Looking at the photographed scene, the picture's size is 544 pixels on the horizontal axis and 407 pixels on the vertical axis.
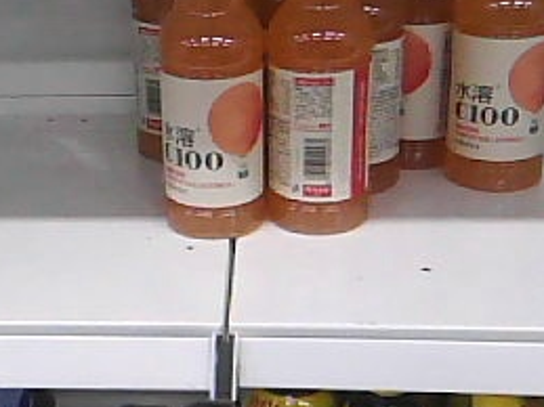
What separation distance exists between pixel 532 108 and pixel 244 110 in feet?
0.644

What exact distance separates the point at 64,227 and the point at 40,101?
0.222m

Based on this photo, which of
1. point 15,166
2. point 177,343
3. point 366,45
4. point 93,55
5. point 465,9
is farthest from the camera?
point 93,55

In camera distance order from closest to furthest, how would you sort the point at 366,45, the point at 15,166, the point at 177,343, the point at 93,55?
1. the point at 177,343
2. the point at 366,45
3. the point at 15,166
4. the point at 93,55

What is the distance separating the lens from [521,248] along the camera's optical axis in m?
0.629

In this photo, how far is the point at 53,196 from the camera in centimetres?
70.3

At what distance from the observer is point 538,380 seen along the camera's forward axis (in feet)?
1.789

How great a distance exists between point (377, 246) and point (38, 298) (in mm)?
204

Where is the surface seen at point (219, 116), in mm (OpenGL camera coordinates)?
(-31, 51, -608)

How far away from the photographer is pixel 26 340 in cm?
54.6

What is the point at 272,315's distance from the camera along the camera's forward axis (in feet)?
1.834

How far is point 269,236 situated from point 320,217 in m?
0.033

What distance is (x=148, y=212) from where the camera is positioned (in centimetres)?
67.8

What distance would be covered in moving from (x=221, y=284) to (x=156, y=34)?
0.208m

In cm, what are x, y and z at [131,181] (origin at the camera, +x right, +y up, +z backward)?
(-10.0, 1.6, -72.8)

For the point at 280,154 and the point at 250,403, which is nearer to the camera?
the point at 280,154

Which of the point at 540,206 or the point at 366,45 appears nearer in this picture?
the point at 366,45

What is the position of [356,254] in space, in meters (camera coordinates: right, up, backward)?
(0.049, -0.031, -0.624)

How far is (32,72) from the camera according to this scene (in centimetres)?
84.3

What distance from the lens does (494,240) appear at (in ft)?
2.103

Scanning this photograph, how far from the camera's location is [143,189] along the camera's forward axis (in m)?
0.713

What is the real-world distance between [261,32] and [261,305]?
166 mm

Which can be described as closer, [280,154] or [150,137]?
[280,154]
